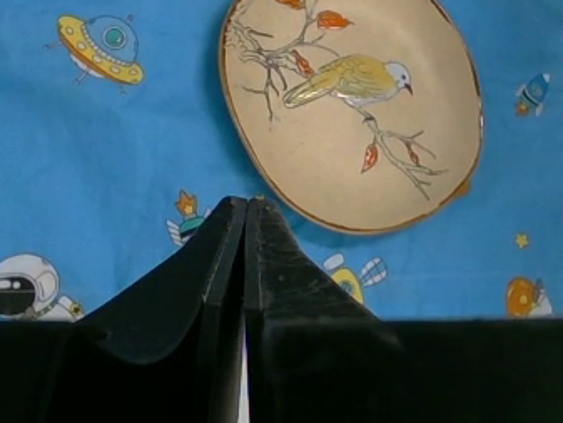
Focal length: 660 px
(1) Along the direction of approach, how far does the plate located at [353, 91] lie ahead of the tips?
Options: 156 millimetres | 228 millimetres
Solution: 228 millimetres
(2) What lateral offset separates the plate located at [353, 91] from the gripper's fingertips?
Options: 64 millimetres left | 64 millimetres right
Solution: 64 millimetres right
